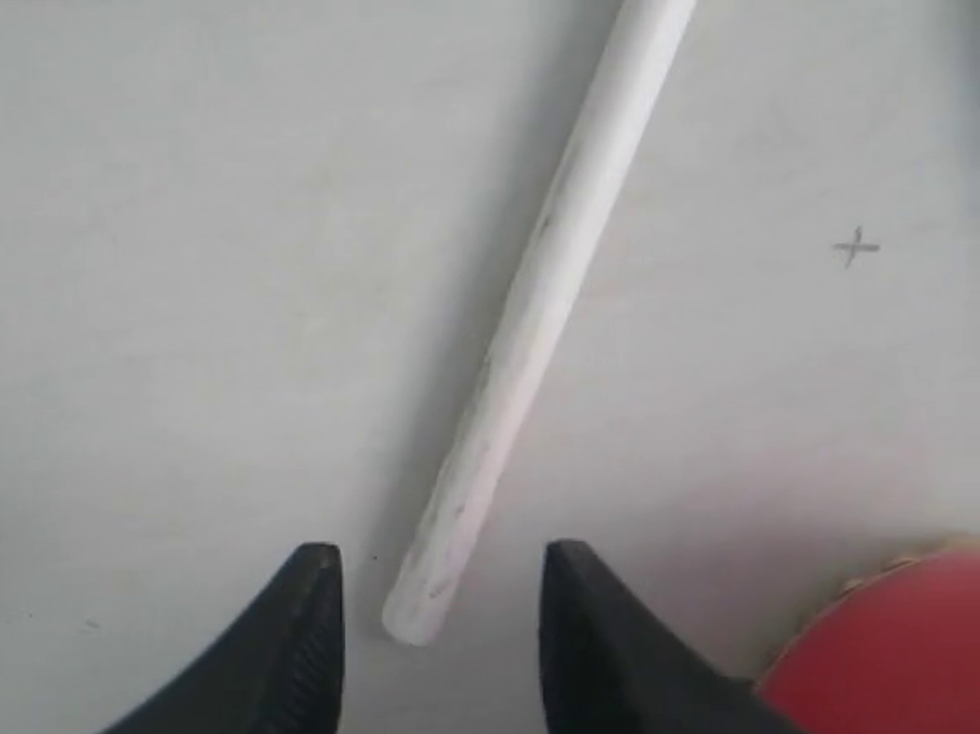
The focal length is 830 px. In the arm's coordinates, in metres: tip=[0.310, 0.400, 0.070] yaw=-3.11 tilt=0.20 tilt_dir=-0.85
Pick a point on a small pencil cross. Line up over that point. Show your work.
Small pencil cross: at (857, 249)
Where the gripper would land: (481, 443)
Offset right in the image ≈ 0.082 m
Offset up in the image ≈ 0.048 m
Image right, in the arm's axes = (cos(yaw), sin(yaw)) = (cos(-3.11), sin(-3.11)) = (-1.000, -0.032)
Image up, in the arm's axes = (-sin(yaw), cos(yaw)) = (0.032, -1.000)
Move = offset right · image right + offset up · image up = 0.082 · (-1.000, -0.032) + 0.048 · (0.032, -1.000) = (-0.080, -0.051) m
Target = tip + move = (0.310, 0.400) + (-0.080, -0.051) = (0.230, 0.349) m
Length of the move = √((-0.080)² + (-0.051)²) = 0.095 m
Already lined up (within 0.02 m)? 0.095 ≥ 0.02, so no
